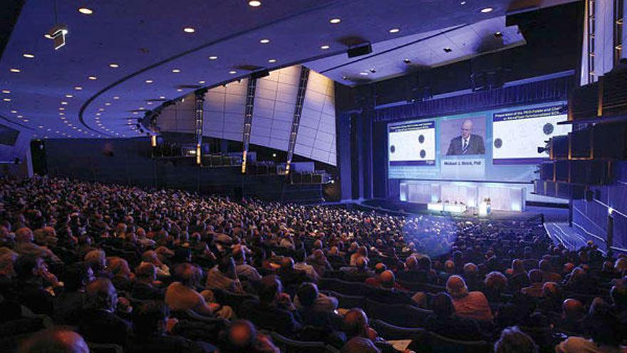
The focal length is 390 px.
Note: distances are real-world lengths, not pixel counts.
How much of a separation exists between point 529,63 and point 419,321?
17142mm

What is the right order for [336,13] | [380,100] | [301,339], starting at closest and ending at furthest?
1. [301,339]
2. [336,13]
3. [380,100]

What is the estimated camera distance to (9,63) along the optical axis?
778cm

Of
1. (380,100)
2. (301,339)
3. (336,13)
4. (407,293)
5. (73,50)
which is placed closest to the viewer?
(301,339)

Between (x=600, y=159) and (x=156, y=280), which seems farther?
(x=600, y=159)

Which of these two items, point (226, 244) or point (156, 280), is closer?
point (156, 280)

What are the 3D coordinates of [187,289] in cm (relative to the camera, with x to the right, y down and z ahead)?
(-127, 113, 389)

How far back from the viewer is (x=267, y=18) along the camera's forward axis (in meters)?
5.93

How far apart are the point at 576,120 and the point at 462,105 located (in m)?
14.8

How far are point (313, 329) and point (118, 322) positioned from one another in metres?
1.45

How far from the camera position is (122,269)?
4859 millimetres

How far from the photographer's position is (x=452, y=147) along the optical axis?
23547mm

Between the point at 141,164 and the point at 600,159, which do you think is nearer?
the point at 600,159

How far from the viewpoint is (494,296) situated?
15.6 feet

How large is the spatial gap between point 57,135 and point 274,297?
30910 millimetres

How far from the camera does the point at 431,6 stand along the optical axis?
5934 millimetres

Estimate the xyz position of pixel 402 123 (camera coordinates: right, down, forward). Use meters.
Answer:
(6.11, -3.68, 26.77)

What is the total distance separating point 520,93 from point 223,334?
2076 centimetres

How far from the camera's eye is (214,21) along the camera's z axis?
5945 millimetres

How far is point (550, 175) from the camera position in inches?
489

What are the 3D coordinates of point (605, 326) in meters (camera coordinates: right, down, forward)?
(2.12, 1.09, 2.82)

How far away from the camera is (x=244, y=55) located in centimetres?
830

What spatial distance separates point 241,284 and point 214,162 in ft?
67.9
